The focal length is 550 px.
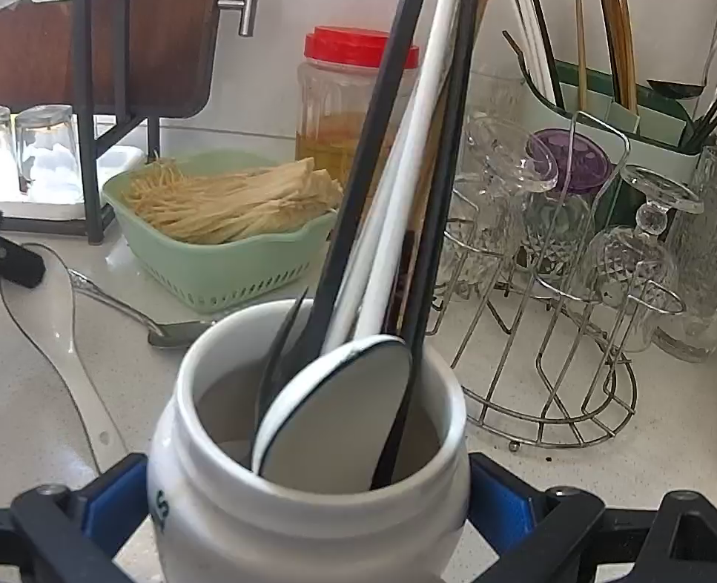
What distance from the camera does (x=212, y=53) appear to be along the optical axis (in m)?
0.414

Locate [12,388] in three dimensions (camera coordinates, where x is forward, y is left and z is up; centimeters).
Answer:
(25.8, 19.2, -5.2)

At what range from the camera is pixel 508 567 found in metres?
0.067

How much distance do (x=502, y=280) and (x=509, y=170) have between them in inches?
3.70

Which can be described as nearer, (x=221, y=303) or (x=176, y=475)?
(x=176, y=475)

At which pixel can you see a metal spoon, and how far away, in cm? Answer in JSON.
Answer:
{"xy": [176, 333], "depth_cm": 30.8}

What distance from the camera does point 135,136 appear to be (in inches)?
20.35

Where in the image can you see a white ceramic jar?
(295,540)

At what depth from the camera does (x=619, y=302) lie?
34.5 centimetres

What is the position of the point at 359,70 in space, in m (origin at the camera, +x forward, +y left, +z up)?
(0.392, -0.004, 0.168)

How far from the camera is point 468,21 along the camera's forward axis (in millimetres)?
105

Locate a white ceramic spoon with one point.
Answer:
(66,347)

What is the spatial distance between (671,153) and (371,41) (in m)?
0.254

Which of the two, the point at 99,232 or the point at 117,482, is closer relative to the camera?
the point at 117,482

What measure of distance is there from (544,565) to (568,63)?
0.485 meters

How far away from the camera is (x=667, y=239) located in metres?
0.318

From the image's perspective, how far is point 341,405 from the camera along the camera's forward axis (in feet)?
0.300

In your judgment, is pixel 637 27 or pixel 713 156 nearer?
pixel 713 156

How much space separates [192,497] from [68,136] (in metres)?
0.431

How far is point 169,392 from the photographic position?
0.280 m
